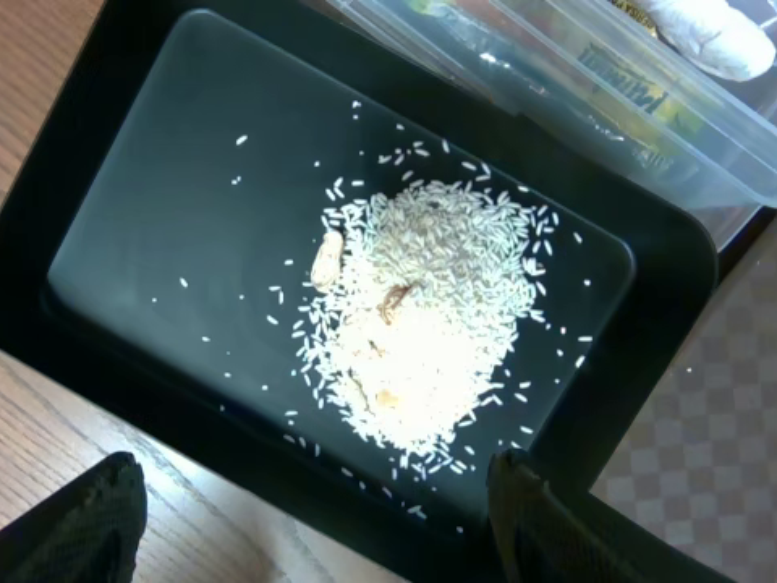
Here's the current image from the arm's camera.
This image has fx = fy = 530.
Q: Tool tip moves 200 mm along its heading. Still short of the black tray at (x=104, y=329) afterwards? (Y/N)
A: N
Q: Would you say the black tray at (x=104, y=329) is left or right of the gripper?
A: left
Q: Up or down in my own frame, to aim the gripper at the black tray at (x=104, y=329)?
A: down
